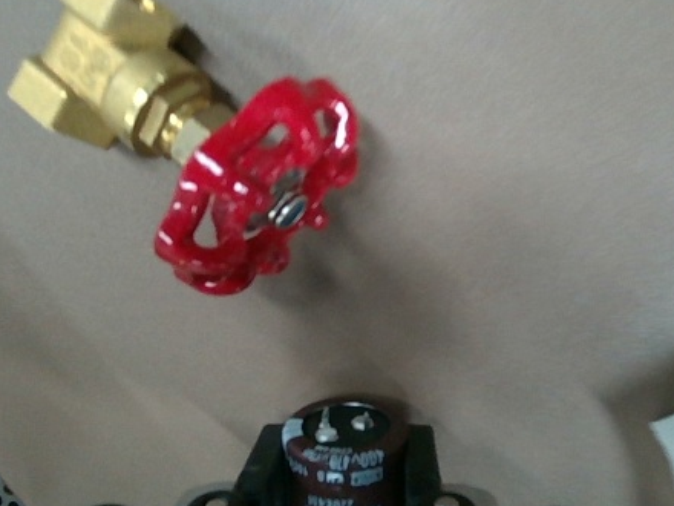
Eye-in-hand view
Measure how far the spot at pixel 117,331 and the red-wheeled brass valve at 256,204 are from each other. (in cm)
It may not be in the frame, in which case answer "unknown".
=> 8.3 centimetres
